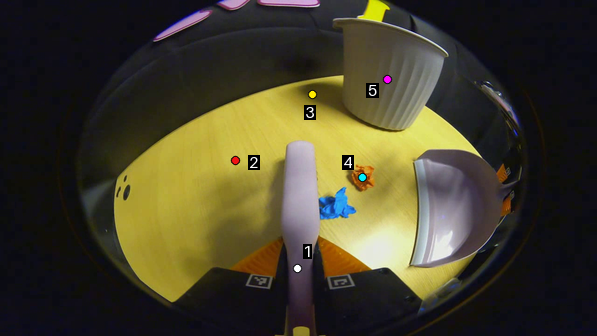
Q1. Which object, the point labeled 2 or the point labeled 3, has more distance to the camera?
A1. The point labeled 3, it's more distant.

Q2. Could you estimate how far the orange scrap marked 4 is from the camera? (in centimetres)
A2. Roughly 18 centimeters.

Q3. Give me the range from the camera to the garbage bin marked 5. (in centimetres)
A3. Approximately 16 centimeters.

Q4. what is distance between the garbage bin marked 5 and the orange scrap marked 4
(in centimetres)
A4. I get 18 centimeters.

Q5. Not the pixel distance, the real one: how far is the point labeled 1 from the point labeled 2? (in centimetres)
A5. Roughly 20 centimeters.

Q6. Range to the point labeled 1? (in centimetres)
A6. I'd say 9 centimeters.

